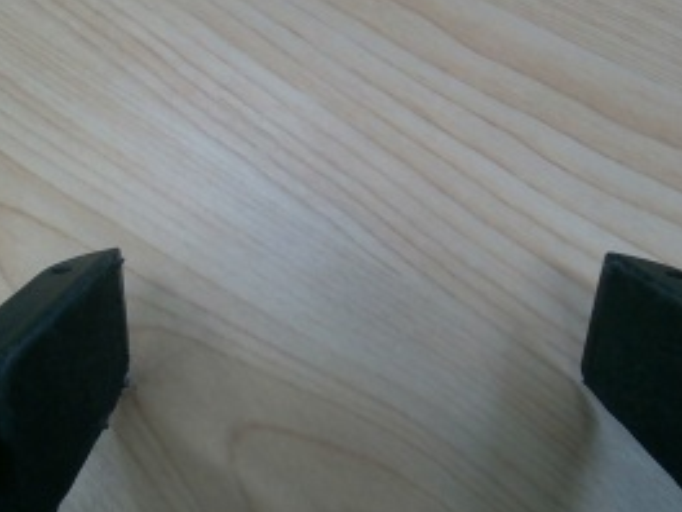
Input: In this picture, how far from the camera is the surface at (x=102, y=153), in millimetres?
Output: 123 mm.
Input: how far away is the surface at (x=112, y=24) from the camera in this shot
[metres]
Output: 0.144 m.
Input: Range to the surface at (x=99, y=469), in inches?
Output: 3.6 in.
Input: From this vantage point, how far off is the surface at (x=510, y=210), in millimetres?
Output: 123 mm.
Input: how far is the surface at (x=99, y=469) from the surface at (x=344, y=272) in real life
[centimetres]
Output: 5.7 cm.
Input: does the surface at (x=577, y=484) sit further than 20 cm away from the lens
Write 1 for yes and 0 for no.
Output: 0
